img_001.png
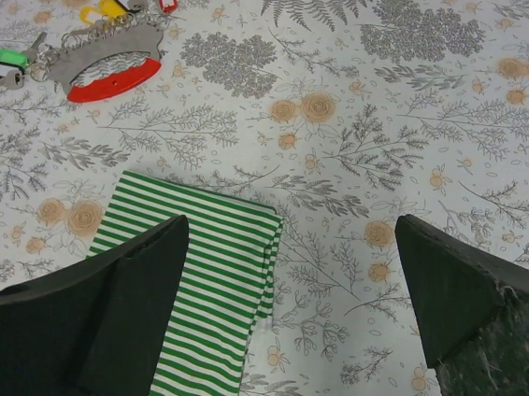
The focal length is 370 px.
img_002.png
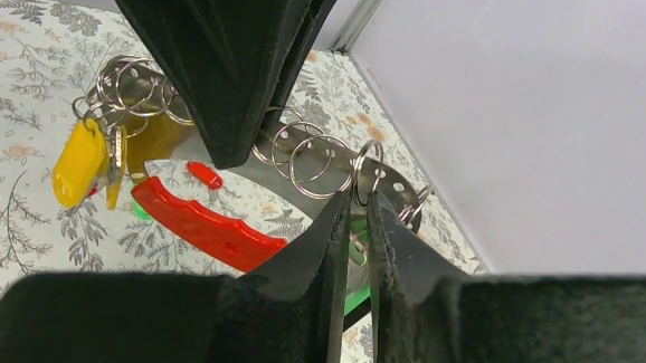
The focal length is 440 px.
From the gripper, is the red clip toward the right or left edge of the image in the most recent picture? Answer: left
